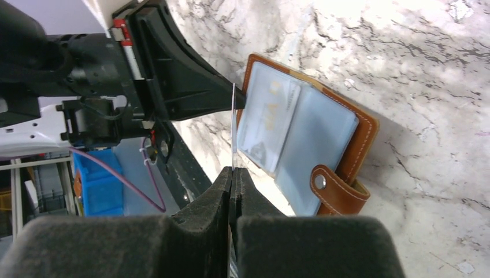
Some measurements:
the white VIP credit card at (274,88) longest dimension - 3.6 in.
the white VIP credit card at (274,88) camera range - 8.8 in.
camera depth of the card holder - 5.9 in.
